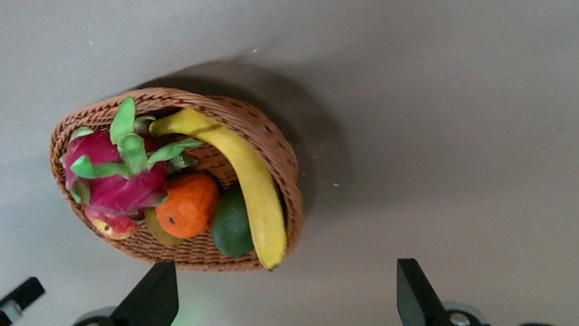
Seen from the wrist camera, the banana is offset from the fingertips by 3 cm to the left.
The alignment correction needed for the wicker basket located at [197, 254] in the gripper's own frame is 14 cm to the left and 14 cm down.
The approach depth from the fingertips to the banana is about 20 cm.
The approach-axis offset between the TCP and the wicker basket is 31 cm.
